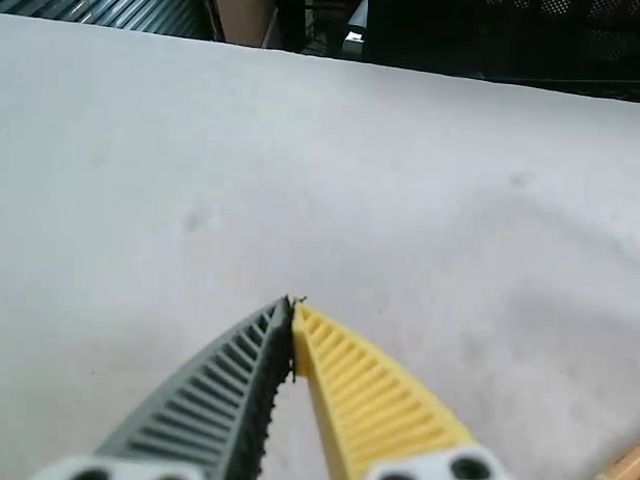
Prompt: Work out whether the point at <250, 5> or the point at <168, 107> is the more distant one.
Response: The point at <250, 5>.

Prompt: Report the point-to-point distance between the point at <250, 5> and the point at <600, 3>. Measure in metres.
Response: Around 0.867 m.

Prompt: Give me the depth of the point at <371, 442>. Measure in metres.
Response: Around 0.085 m.

